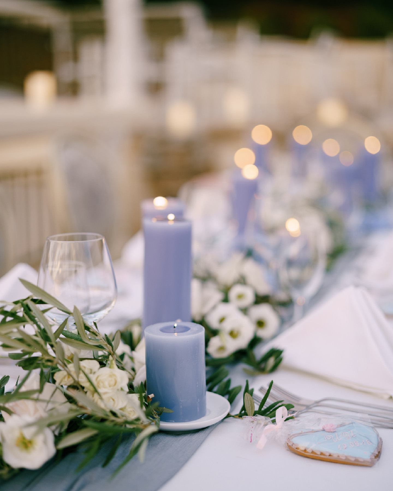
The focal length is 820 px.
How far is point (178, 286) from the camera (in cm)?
107.9
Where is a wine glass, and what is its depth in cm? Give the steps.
Location: (78, 275)
Endpoints: (63, 234), (96, 321)
Size in the image = √((96 − 63)² + (321 − 234)²) = 93 px
True size ≈ 11.1 cm
Distance from the camera = focal length × true size / size in the image = 820 × 11.1 / 93 = 97.9 cm
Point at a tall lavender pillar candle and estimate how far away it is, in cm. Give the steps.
Location: (166, 270)
Endpoints: (165, 320), (168, 215)
Size in the image = √((168 − 165)² + (320 − 215)²) = 105 px
True size ≈ 13.8 cm
Distance from the camera = focal length × true size / size in the image = 820 × 13.8 / 105 = 107.8 cm
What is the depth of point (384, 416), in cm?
97.5
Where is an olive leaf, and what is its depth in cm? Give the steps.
Location: (44, 295)
Endpoints: (19, 279), (70, 313)
Size in the image = √((70 − 19)² + (313 − 279)²) = 61 px
True size ≈ 6.5 cm
Distance from the camera = focal length × true size / size in the image = 820 × 6.5 / 61 = 87.4 cm
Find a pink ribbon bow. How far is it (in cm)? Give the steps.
Location: (273, 427)
Endpoints: (258, 448), (286, 407)
Size in the image = √((286 − 258)² + (448 − 407)²) = 50 px
True size ≈ 5.4 cm
Distance from the camera = focal length × true size / size in the image = 820 × 5.4 / 50 = 88.6 cm
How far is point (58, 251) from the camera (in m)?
0.944
